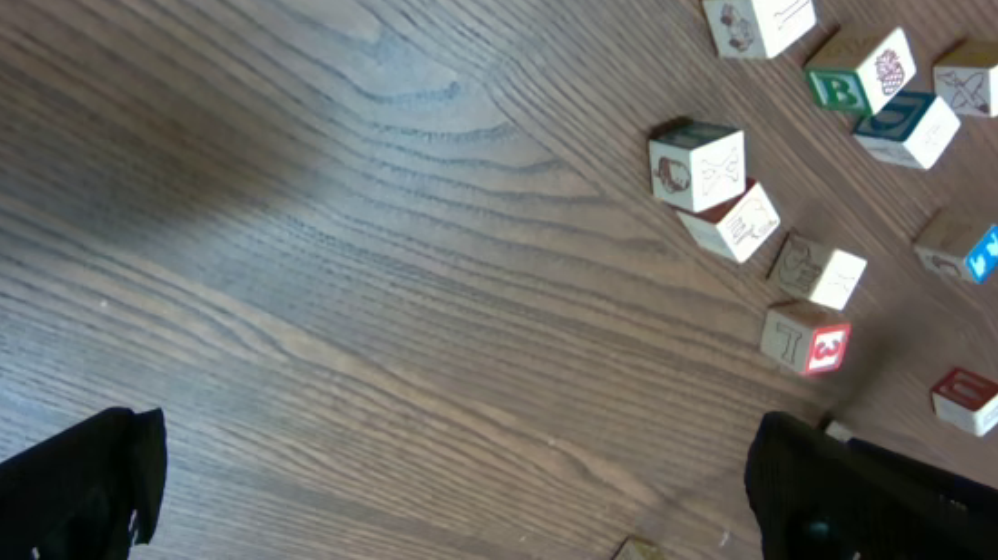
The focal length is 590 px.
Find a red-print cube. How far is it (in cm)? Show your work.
Position in the image: (969, 403)
Opposite edges: (958, 424), (980, 377)
Size in pixels = sqrt((980 - 958)**2 + (424 - 377)**2) = 52 px
Actual size ~ 4.0 cm
Distance = focal length * actual size / size in pixels = 590 * 4.0 / 52 = 45.4 cm
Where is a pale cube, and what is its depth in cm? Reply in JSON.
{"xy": [761, 4], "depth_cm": 24.9}
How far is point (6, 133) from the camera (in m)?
0.195
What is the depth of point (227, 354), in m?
0.246
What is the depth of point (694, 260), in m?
0.324
